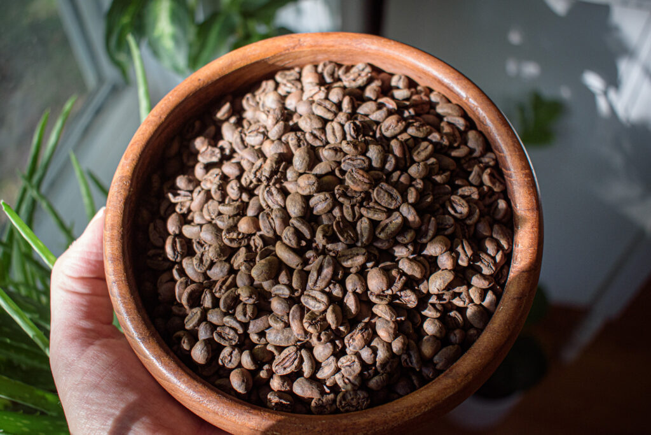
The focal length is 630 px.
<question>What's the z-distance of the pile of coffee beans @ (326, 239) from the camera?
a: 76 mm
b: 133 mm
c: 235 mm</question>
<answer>c: 235 mm</answer>
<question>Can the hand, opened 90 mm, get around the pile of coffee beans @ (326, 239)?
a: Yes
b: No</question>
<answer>b: No</answer>
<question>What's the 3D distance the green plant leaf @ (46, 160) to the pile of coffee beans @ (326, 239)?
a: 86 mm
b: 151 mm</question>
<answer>b: 151 mm</answer>
